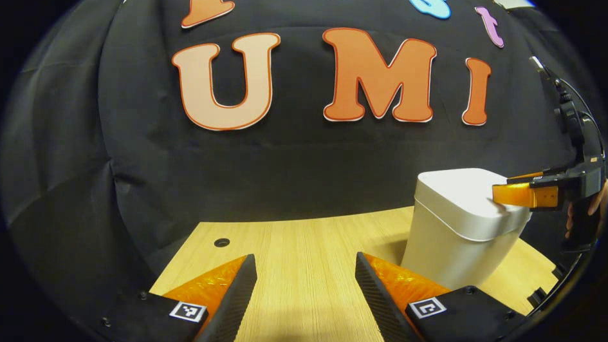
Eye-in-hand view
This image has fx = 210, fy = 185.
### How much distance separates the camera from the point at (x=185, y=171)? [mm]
588

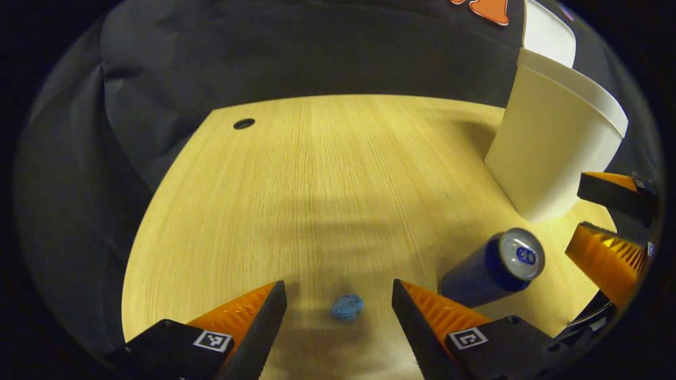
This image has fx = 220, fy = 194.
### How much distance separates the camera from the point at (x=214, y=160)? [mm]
306

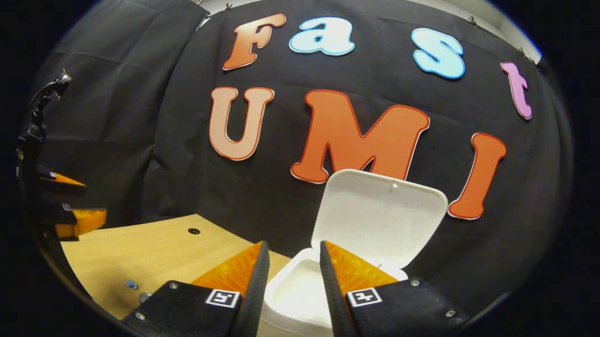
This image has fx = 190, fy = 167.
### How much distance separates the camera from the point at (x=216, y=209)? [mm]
775

